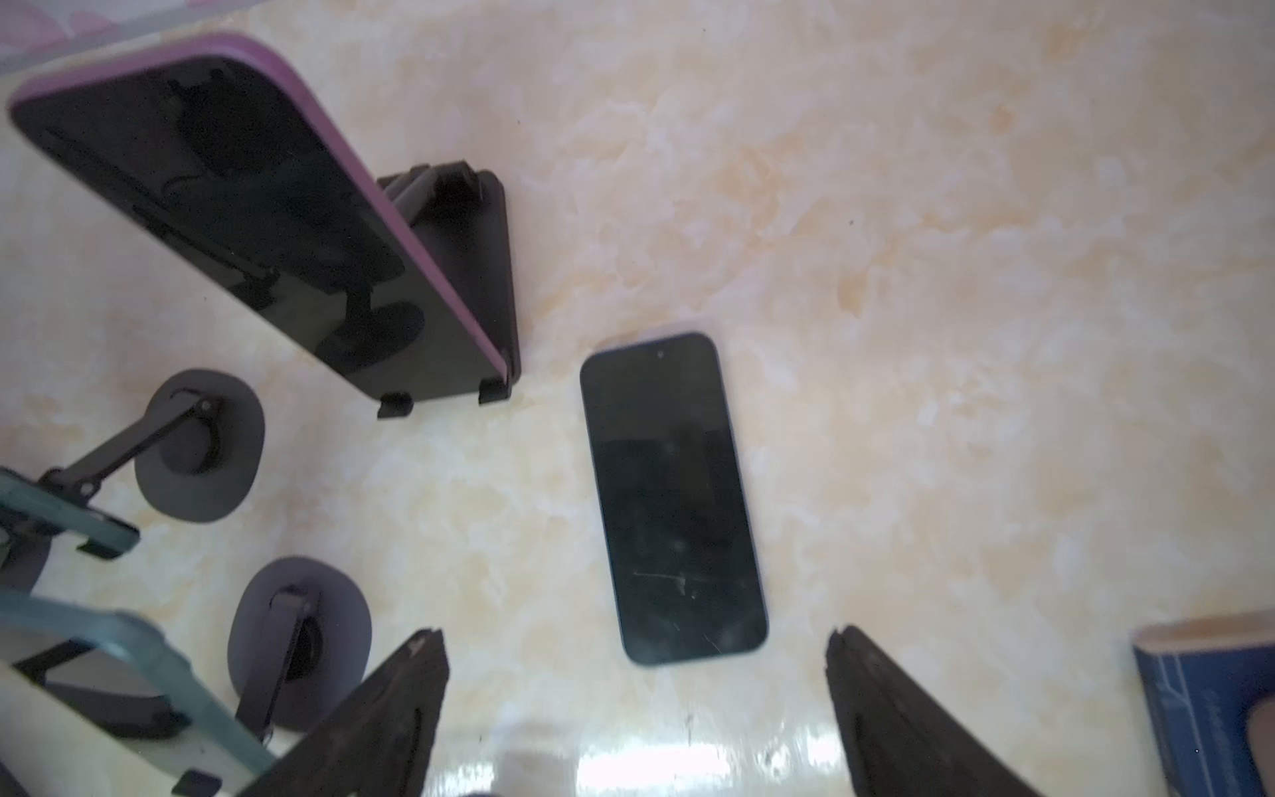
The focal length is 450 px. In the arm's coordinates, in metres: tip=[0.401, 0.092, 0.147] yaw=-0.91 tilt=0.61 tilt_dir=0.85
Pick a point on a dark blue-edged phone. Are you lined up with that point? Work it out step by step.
Dark blue-edged phone: pixel (673, 497)
Spot straight below the gripper: (662, 547)
Offset right in the image ≈ 0.005 m
Offset up in the image ≈ 0.023 m
Image right, in the arm's axes = (cos(yaw), sin(yaw)) = (cos(-0.91), sin(-0.91)) = (0.614, -0.790)
Image up, in the arm's axes = (-sin(yaw), cos(yaw)) = (0.790, 0.614)
Move = offset right × image right + offset up × image up = 0.005 × (0.614, -0.790) + 0.023 × (0.790, 0.614) = (0.021, 0.010) m
New position = tip + move = (0.401, 0.092) + (0.021, 0.010) = (0.422, 0.102) m
Length of the move = √(0.021² + 0.010²) = 0.023 m
Lined up (within 0.02 m)? 0.023 ≥ 0.02, so no
